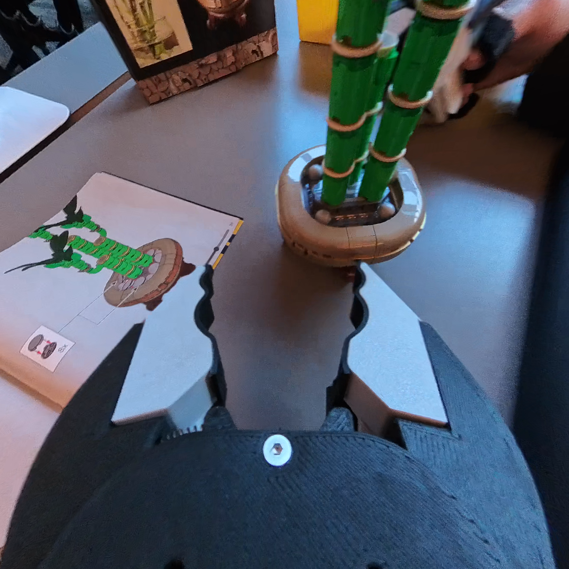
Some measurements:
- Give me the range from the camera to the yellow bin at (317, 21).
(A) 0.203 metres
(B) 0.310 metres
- B
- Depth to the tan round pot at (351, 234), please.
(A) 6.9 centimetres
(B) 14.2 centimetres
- B
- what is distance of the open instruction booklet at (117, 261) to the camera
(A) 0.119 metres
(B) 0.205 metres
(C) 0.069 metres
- B
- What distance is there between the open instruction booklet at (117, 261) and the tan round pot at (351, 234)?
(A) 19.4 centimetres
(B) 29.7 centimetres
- A
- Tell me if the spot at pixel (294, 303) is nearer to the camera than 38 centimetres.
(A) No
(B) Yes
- B
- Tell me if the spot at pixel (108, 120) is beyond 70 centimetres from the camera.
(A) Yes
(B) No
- B
